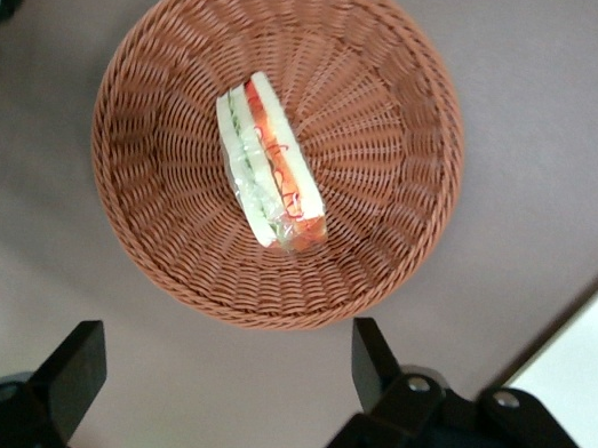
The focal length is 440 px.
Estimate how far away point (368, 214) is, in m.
0.391
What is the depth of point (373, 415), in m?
0.090
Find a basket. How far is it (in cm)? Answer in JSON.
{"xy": [364, 88], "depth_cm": 36.9}
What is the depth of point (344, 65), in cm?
36.7
